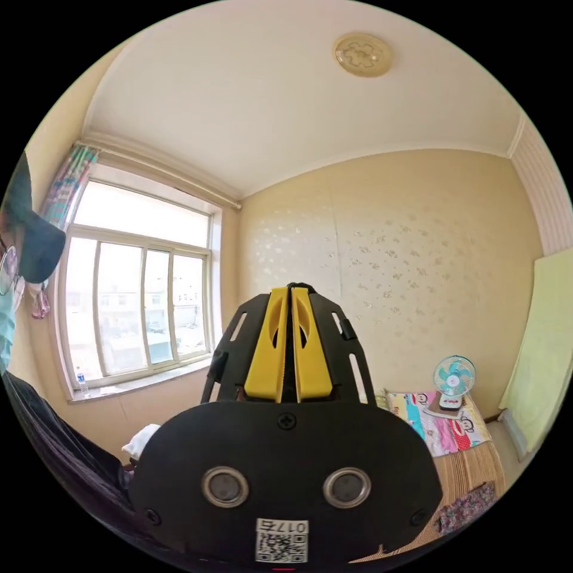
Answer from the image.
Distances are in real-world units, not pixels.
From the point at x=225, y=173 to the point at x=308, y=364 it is 2.15 meters.
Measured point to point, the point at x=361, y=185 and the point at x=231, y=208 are 1.56 meters apart.
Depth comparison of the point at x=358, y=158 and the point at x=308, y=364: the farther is the point at x=358, y=158.
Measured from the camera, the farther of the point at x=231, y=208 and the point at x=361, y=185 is the point at x=231, y=208.
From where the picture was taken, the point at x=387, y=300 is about 1.21 meters away.
